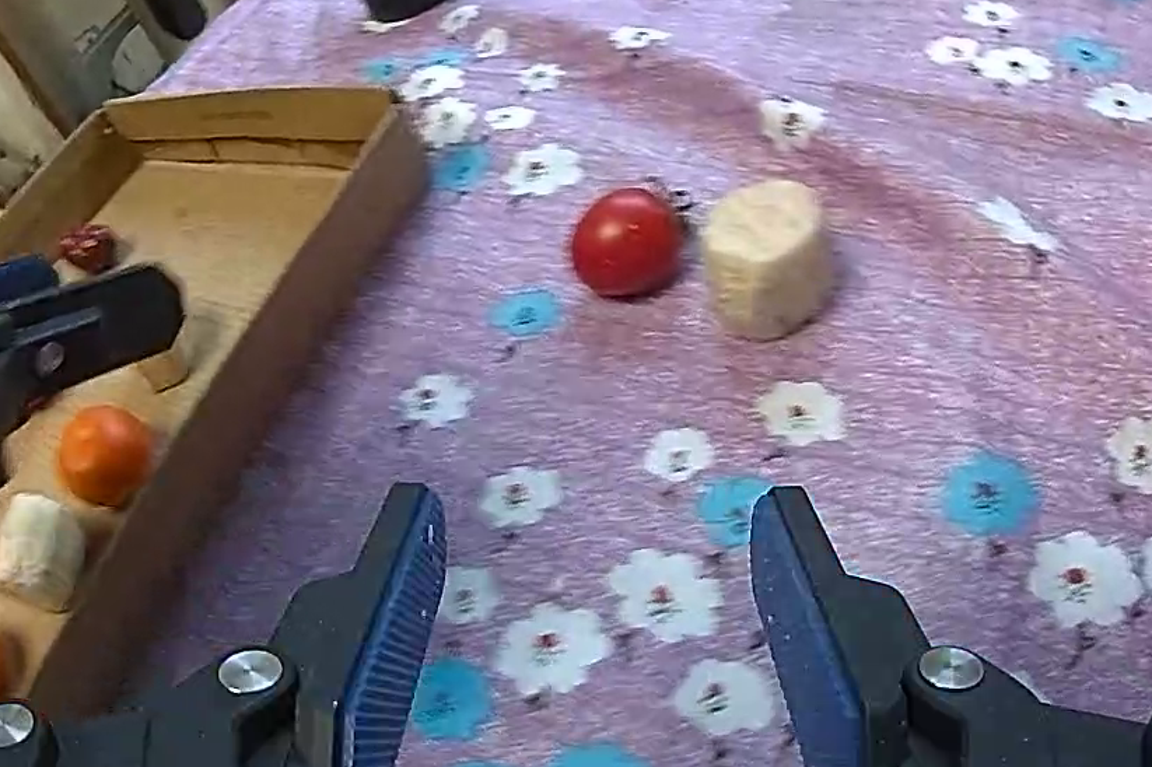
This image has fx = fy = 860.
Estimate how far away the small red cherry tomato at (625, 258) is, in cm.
24.4
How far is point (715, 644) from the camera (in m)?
0.177
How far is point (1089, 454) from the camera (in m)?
0.178
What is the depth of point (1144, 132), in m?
0.228
